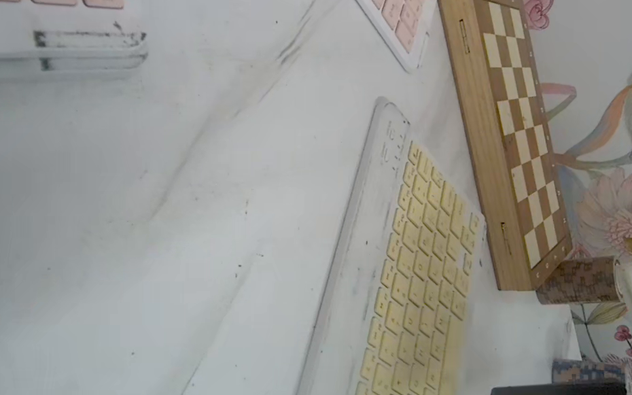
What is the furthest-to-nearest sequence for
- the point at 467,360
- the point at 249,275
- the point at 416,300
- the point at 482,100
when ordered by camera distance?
the point at 482,100 → the point at 467,360 → the point at 416,300 → the point at 249,275

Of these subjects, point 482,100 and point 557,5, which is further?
point 557,5

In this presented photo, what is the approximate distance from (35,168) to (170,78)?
0.062 meters

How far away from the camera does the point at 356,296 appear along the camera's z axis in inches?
9.87

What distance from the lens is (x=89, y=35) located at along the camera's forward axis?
0.503 ft

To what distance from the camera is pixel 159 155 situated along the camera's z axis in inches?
6.96

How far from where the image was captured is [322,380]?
0.224 meters

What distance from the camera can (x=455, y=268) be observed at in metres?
0.336

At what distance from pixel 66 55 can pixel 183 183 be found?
0.193ft

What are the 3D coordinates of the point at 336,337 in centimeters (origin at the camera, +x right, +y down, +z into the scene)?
(1.1, 6.7, 23.5)

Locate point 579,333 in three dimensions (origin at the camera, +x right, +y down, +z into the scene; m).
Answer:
(0.328, 0.158, 0.571)

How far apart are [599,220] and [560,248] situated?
16.5 cm

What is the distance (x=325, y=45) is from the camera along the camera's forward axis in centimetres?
26.2

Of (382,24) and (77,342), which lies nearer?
(77,342)

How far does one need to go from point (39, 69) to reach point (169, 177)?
0.180 feet

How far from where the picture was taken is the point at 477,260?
363 millimetres

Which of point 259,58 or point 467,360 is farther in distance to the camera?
point 467,360

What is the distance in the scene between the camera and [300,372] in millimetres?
214

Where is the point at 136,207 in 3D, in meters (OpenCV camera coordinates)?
(-0.066, 0.003, 0.167)

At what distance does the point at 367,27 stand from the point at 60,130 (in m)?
0.204

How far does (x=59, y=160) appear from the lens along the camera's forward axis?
0.150 m

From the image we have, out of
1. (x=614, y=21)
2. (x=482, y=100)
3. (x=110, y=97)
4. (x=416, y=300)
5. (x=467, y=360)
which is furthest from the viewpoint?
(x=614, y=21)

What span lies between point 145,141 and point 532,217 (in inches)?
12.81
